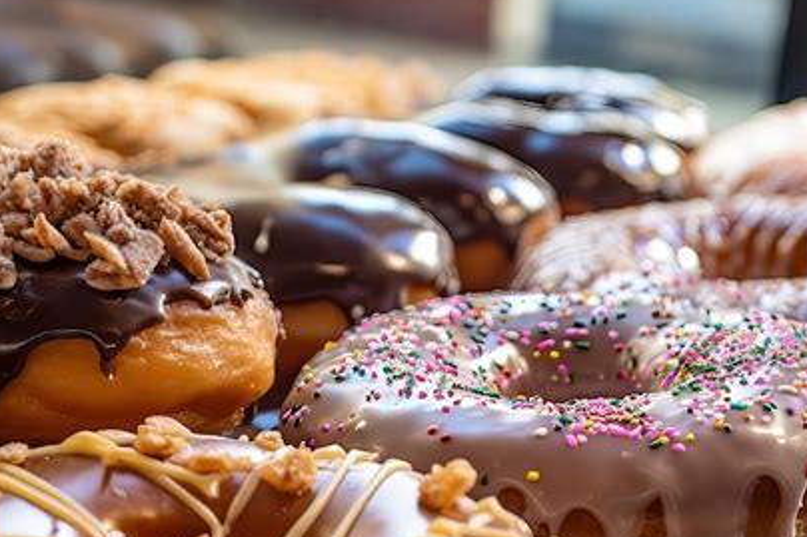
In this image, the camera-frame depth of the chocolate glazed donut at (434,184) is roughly 50.1 cm.
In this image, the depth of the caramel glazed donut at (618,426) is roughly 33.8 cm.
